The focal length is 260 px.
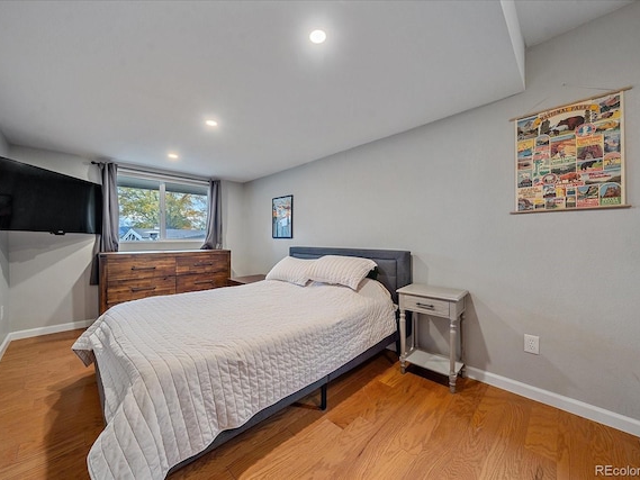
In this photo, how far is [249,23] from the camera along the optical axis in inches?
50.3

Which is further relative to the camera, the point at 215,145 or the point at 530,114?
the point at 215,145

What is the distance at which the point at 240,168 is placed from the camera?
3.84 m

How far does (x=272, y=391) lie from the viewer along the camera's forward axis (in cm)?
143

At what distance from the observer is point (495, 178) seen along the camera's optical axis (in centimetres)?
213

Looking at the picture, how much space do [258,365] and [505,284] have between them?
193 cm

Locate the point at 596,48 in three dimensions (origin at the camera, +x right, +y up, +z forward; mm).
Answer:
(1727, 1200, 1722)

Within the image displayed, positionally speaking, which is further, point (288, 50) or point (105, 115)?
point (105, 115)

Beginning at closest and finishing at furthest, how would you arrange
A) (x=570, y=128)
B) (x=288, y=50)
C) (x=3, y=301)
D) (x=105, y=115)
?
1. (x=288, y=50)
2. (x=570, y=128)
3. (x=105, y=115)
4. (x=3, y=301)

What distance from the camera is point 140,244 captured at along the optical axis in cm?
375

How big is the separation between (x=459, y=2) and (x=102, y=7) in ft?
5.41

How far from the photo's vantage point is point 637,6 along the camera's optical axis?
63.0 inches

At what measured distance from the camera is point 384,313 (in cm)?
234

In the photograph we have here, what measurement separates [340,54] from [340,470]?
2.27 m

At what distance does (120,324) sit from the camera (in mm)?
1582

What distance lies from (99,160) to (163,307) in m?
2.73

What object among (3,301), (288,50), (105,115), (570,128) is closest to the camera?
(288,50)

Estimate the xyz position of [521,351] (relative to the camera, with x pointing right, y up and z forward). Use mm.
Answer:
(1491, -833, 2018)

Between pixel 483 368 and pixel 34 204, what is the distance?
14.5 feet

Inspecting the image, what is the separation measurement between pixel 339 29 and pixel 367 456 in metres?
2.27

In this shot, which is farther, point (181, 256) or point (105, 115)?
point (181, 256)

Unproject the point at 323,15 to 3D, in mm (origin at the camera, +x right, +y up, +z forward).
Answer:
(9, 1086, 1258)

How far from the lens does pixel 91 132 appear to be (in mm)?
2485
